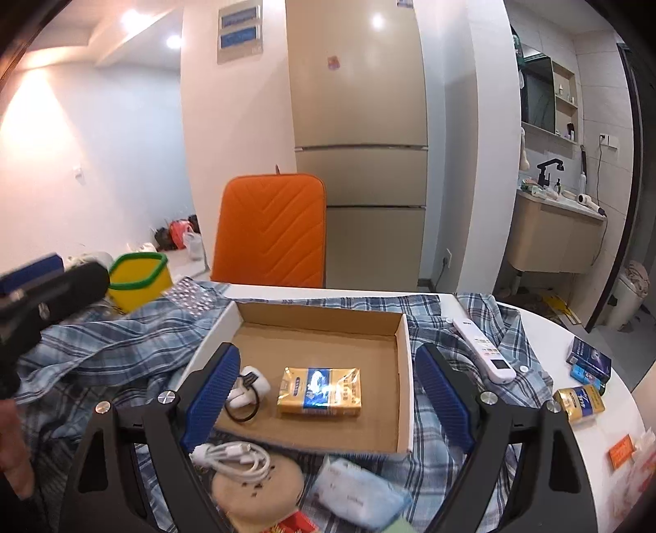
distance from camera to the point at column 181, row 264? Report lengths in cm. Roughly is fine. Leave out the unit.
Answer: 226
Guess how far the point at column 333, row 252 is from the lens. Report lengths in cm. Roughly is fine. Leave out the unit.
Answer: 111
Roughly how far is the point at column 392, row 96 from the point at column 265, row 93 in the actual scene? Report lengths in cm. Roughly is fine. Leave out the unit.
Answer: 87
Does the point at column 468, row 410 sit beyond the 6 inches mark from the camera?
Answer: nope
